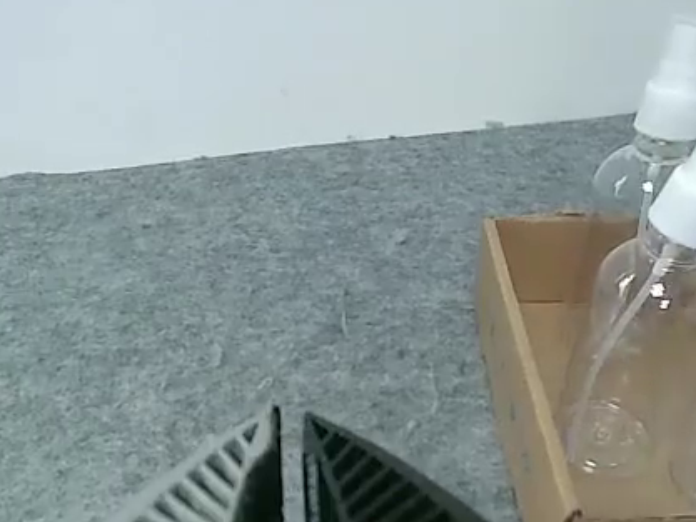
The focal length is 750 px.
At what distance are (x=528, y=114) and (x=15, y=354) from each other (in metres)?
0.364

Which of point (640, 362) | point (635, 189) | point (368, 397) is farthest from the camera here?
point (368, 397)

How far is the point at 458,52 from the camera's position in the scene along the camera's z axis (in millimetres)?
496

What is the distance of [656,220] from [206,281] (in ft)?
0.790

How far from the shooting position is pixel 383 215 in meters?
0.444

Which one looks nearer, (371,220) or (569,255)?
(569,255)

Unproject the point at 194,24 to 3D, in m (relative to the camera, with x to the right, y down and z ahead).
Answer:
(-0.090, -0.138, 0.454)

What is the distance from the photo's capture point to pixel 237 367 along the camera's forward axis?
345mm

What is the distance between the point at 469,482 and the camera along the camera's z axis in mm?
292

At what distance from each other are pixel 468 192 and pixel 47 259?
246 mm

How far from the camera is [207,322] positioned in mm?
371

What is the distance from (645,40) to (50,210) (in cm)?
40.0

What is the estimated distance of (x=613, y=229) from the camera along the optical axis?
309mm

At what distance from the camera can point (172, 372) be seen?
0.344 meters

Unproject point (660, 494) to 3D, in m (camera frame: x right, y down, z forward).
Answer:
(0.121, 0.090, 0.285)

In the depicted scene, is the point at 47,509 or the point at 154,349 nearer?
the point at 47,509

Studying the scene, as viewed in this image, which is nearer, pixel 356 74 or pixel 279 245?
pixel 279 245

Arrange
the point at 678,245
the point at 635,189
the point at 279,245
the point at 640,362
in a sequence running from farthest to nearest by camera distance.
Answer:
the point at 279,245 → the point at 635,189 → the point at 640,362 → the point at 678,245

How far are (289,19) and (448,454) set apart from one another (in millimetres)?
285

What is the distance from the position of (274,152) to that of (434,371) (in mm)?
225

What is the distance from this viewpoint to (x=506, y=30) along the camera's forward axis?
49.5 centimetres

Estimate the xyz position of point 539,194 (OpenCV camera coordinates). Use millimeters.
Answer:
(118, -41, 463)

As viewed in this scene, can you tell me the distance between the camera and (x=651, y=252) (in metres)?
0.234
